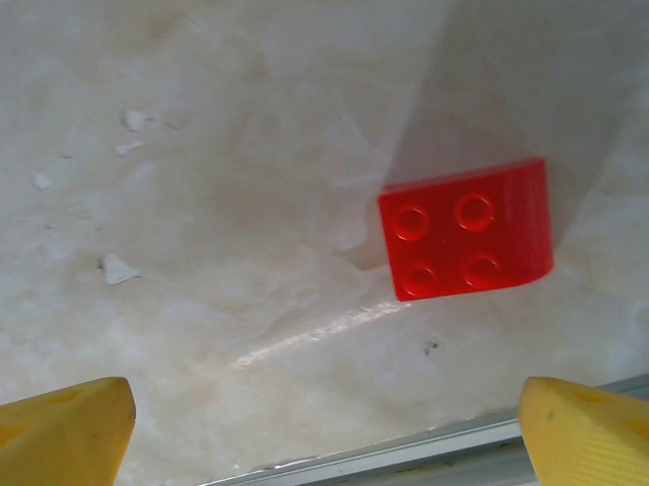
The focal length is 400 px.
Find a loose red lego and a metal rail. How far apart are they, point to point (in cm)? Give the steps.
Loose red lego: pixel (469, 245), depth ≈ 10.7 cm
Metal rail: pixel (426, 455), depth ≈ 14.9 cm
Offset across the image ≈ 7.9 cm
Depth offset = 14.9 - 10.7 = 4.2 cm
Straight-line distance = √(offset across the image² + depth offset²) = √(7.9² + 4.2²) = 8.9 cm
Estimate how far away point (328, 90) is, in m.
0.121
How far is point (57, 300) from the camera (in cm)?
16.1
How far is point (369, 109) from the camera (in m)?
0.120
